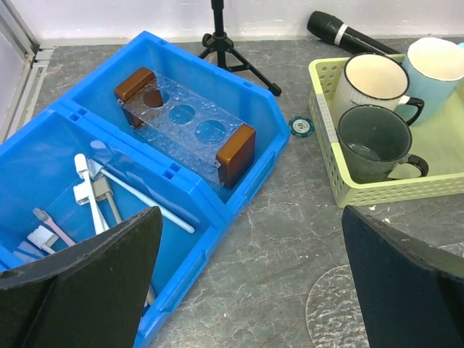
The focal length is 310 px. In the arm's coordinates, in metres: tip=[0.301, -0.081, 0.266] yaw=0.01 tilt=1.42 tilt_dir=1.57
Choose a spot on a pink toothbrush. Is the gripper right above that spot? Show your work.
Pink toothbrush: at (42, 215)
Going straight down, the gripper lands at: (245, 301)
Error right in the image ≈ -0.255 m
Error up in the image ≈ 0.098 m
Image right, in the arm's axes = (cos(yaw), sin(yaw)) = (cos(0.01), sin(0.01)) = (1.000, 0.010)
Image up, in the arm's axes = (-sin(yaw), cos(yaw)) = (-0.010, 1.000)
Move = error right · image right + error up · image up = -0.255 · (1.000, 0.010) + 0.098 · (-0.010, 1.000) = (-0.256, 0.095) m
Goal = tip + move = (0.301, -0.081) + (-0.256, 0.095) = (0.045, 0.014) m
Distance to move = √((-0.256)² + 0.095²) = 0.273 m
Lined up (within 0.02 m)? 0.273 ≥ 0.02, so no
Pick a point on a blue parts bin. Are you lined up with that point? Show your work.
Blue parts bin: at (23, 179)
Going straight down, the gripper lands at: (245, 301)
Error right in the image ≈ -0.258 m
Error up in the image ≈ 0.122 m
Image right, in the arm's axes = (cos(yaw), sin(yaw)) = (cos(0.01), sin(0.01)) = (1.000, 0.010)
Image up, in the arm's axes = (-sin(yaw), cos(yaw)) = (-0.010, 1.000)
Move = error right · image right + error up · image up = -0.258 · (1.000, 0.010) + 0.122 · (-0.010, 1.000) = (-0.259, 0.119) m
Goal = tip + move = (0.301, -0.081) + (-0.259, 0.119) = (0.042, 0.038) m
Distance to move = √((-0.259)² + 0.119²) = 0.285 m
Lined up (within 0.02 m)? 0.285 ≥ 0.02, so no
